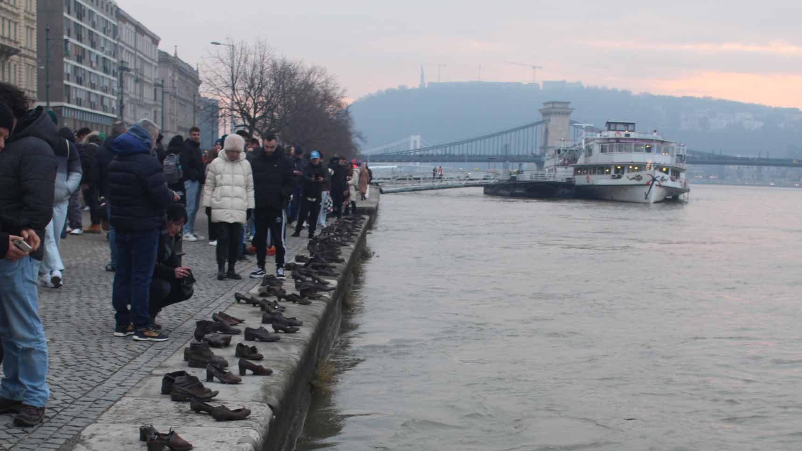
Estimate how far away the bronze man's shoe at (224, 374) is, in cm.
569.5
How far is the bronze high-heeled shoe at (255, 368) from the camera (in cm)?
591.0
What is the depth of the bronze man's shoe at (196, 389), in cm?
527.0
